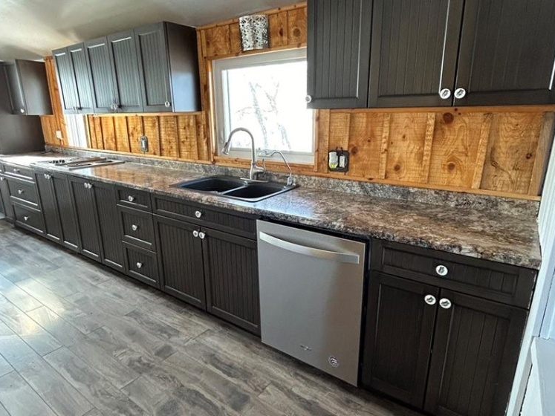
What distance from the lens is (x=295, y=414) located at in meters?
1.62

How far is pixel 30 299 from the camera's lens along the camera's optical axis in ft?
8.58

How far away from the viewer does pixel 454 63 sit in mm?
1421

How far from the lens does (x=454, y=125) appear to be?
180cm

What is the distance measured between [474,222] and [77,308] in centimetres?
267

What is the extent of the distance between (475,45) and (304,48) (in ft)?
3.67

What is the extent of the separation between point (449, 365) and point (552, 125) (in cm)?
119

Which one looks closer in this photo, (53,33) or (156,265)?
(156,265)

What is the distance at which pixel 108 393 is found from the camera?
1.74 meters

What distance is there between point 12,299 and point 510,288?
3274 mm

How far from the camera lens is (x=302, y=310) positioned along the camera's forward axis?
5.94 ft

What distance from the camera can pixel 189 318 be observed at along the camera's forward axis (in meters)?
2.38

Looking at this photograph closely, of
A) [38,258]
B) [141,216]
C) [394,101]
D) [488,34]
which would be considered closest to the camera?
[488,34]

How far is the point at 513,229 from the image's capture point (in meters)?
1.49

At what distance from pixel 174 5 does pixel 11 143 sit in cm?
331

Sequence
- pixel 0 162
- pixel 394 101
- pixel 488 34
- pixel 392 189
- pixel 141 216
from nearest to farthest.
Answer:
1. pixel 488 34
2. pixel 394 101
3. pixel 392 189
4. pixel 141 216
5. pixel 0 162

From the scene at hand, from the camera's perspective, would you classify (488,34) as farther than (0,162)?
No

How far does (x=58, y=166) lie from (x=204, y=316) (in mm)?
2302

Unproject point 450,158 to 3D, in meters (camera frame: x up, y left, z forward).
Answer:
(0.27, -0.95, 1.84)

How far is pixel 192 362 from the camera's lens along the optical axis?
1955 millimetres

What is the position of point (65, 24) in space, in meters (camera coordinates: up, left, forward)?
(1.72, 1.99, 3.16)

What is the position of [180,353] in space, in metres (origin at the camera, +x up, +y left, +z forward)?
(-0.88, 0.59, 2.02)

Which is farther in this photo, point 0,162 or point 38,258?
point 0,162
